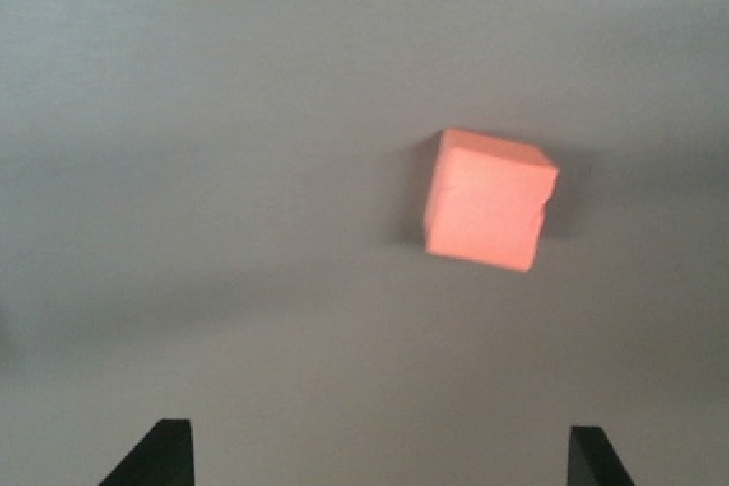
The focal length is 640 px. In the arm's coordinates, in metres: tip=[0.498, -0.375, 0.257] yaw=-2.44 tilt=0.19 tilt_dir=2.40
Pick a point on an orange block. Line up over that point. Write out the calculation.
Orange block: pixel (494, 183)
Spot straight below the gripper: (394, 208)
Gap right in the picture ≈ 0.056 m
Gap up in the picture ≈ 0.027 m
Picture right, in the arm's axes = (cos(yaw), sin(yaw)) = (cos(-2.44), sin(-2.44)) = (-0.764, -0.645)
Picture up, in the arm's axes = (-sin(yaw), cos(yaw)) = (0.645, -0.764)
Move = gap right · picture right + gap up · picture up = 0.056 · (-0.764, -0.645) + 0.027 · (0.645, -0.764) = (-0.025, -0.057) m
Goal = tip + move = (0.498, -0.375) + (-0.025, -0.057) = (0.473, -0.432) m
Distance to move = √((-0.025)² + (-0.057)²) = 0.062 m
Lined up before the move (within 0.02 m)? 0.062 ≥ 0.02, so no
